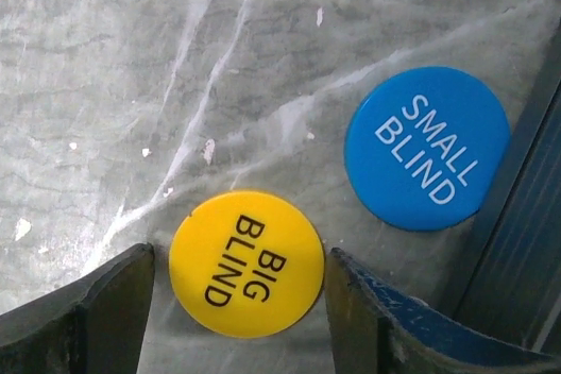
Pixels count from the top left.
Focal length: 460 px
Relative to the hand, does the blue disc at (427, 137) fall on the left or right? Right.
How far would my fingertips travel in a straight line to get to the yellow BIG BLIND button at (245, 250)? 0.2 in.
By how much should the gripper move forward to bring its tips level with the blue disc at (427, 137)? 0.9 in.
